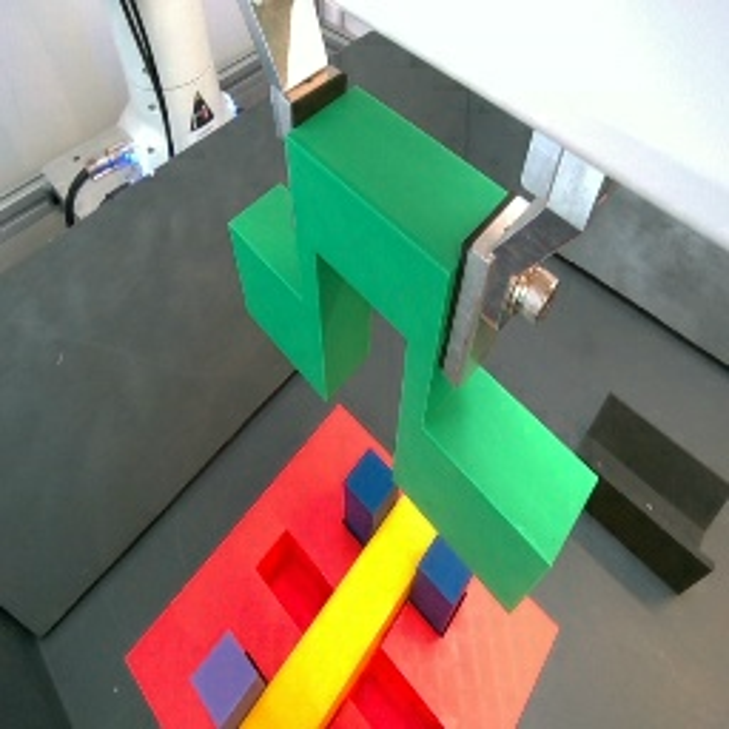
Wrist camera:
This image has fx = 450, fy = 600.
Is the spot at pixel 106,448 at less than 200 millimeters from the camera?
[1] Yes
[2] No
[2]
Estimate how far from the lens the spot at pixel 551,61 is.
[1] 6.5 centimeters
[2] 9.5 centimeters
[1]
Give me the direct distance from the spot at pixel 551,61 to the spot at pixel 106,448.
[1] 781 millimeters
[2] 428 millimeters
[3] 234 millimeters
[2]
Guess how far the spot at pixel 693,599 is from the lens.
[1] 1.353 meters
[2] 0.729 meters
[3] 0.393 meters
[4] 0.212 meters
[3]
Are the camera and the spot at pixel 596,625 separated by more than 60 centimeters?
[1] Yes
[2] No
[2]
